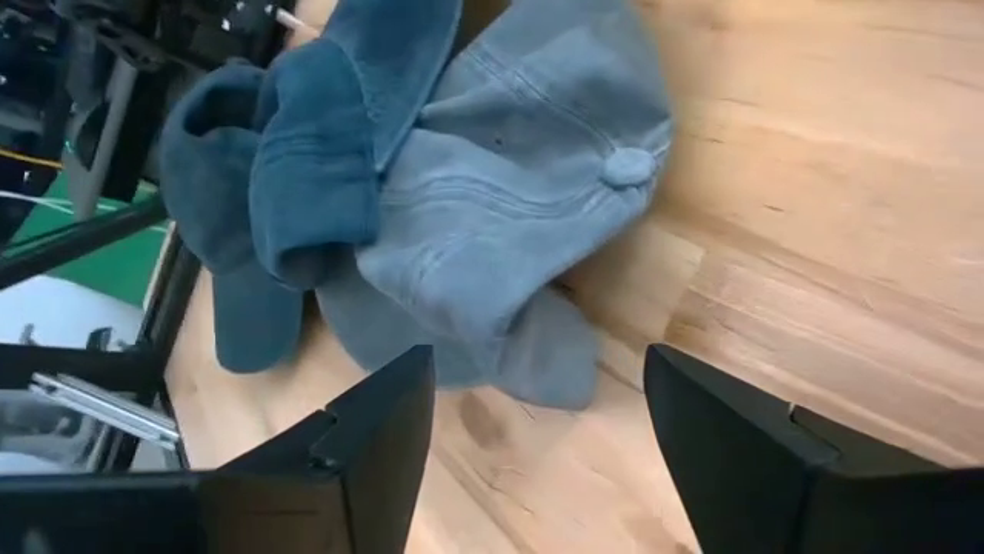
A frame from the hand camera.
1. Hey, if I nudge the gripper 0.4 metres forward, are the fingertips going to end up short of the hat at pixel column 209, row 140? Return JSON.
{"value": false}
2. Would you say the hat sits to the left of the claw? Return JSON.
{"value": true}
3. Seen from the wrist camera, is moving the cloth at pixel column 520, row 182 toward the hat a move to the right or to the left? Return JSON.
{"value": "left"}
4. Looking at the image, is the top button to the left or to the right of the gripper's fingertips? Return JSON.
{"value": "right"}
